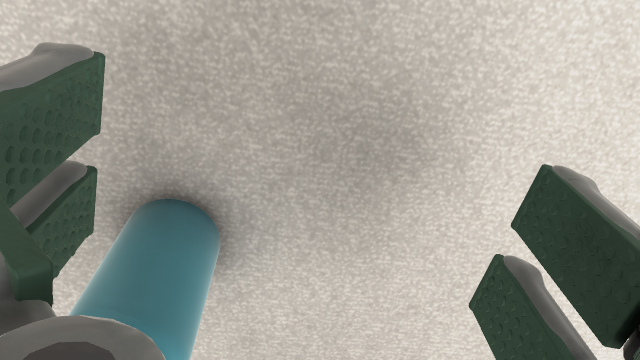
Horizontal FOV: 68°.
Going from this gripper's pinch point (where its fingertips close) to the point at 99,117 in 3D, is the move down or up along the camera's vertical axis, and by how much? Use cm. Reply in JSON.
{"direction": "up", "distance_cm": 2.0}

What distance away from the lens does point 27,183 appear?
3.46 inches

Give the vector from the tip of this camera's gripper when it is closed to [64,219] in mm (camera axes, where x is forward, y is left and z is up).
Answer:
(-20, 57, -4)

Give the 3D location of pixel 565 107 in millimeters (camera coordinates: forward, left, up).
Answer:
(203, -105, 31)

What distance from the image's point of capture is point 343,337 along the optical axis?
0.258 metres

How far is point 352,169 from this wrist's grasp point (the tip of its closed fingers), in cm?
8.6

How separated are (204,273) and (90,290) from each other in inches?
1.71

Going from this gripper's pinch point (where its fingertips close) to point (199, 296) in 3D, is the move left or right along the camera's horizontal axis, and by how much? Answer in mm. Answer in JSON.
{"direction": "left", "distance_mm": 44}

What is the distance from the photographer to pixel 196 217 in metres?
0.209

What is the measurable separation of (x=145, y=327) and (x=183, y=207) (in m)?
0.070

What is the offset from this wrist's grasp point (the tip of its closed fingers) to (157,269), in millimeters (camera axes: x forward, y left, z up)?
(41, 56, -27)

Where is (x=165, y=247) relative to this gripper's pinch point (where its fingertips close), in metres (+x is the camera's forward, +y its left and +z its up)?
(0.053, 0.057, -0.021)

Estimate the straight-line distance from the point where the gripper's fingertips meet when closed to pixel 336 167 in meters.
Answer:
0.084

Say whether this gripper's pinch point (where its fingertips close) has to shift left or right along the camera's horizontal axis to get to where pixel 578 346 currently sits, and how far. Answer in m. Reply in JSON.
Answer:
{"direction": "right", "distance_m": 0.061}

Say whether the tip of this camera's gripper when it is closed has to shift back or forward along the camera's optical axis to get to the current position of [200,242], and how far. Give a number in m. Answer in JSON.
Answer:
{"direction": "forward", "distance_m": 0.070}

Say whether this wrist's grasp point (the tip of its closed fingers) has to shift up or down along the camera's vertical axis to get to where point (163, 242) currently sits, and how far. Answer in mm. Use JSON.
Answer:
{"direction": "down", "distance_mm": 20}

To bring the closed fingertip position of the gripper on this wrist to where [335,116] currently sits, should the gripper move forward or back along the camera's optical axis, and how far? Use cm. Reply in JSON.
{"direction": "forward", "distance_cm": 7.2}

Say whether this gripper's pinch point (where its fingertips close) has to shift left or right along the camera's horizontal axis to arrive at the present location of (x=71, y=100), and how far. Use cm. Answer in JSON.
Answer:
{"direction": "left", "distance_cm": 4.9}

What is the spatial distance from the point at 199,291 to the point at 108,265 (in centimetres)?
3.4

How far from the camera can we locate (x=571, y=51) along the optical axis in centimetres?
19.2
